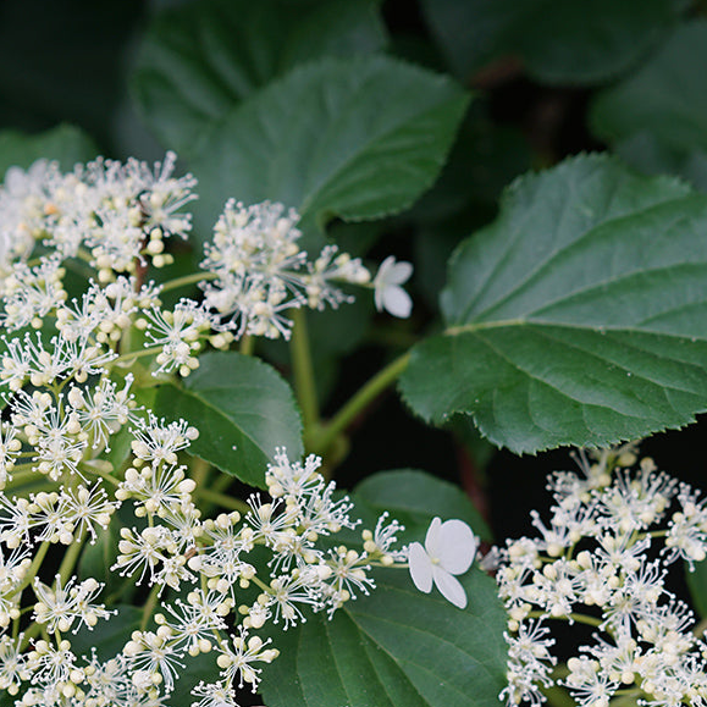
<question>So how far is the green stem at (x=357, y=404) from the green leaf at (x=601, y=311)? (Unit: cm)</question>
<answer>7.5 cm</answer>
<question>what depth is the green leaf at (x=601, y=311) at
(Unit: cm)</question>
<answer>41.5 cm</answer>
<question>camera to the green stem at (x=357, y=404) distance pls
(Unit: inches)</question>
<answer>18.1 in</answer>
